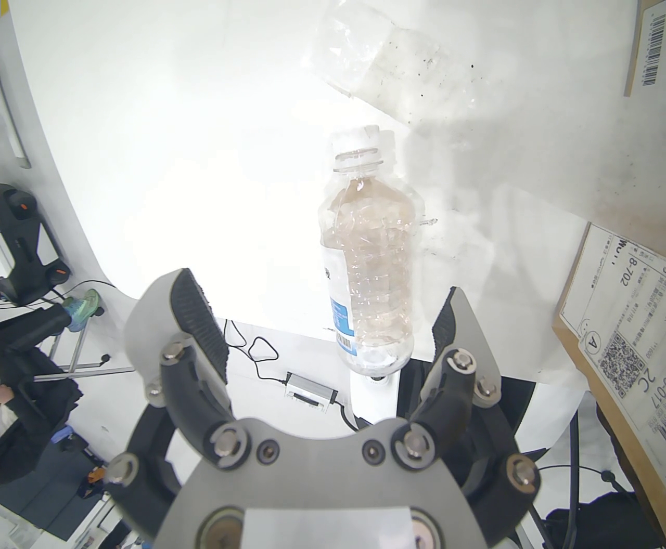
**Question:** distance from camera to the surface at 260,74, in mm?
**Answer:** 175

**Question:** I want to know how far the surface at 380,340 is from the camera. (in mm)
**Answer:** 189

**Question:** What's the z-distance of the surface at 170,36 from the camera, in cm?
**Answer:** 17.7

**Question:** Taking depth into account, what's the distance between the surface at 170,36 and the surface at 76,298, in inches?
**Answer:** 86.4

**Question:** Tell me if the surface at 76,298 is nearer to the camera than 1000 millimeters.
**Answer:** no

